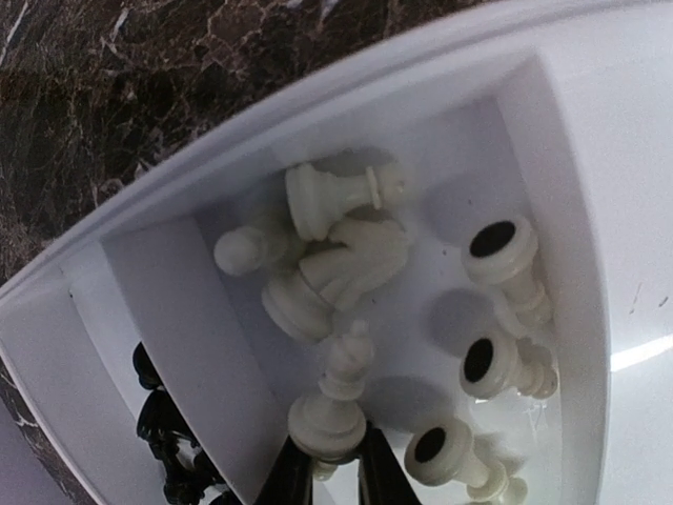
Q: Camera distance of the spot at (220, 81)? Reply in plain English.
A: By my estimate, the spot at (220, 81) is 83mm from the camera.
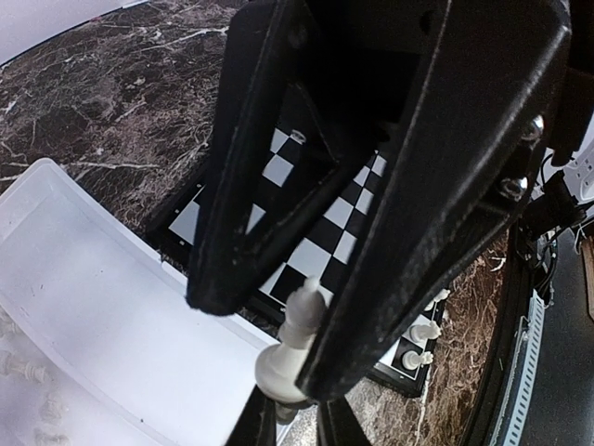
Q: Camera distance of the spot at (179, 337)? Reply in plain English.
A: By my estimate, the spot at (179, 337) is 220mm from the camera.
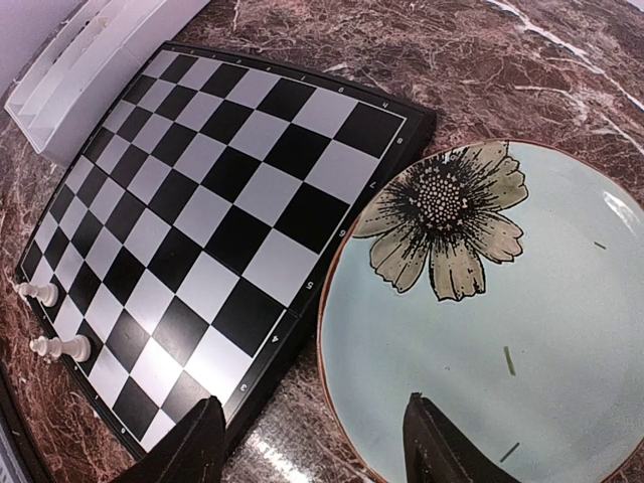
Q: Camera distance of the spot at (474, 364)? Reply in plain English.
A: By my estimate, the spot at (474, 364) is 150mm from the camera.
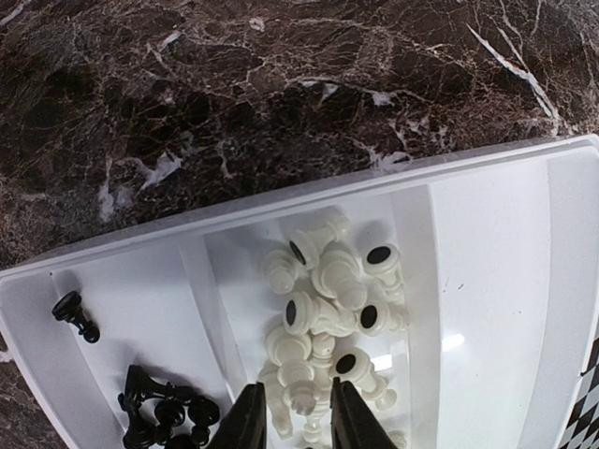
Q: Camera distance of the spot at (282, 419)? Reply in plain English.
A: By my estimate, the spot at (282, 419) is 113mm from the camera.
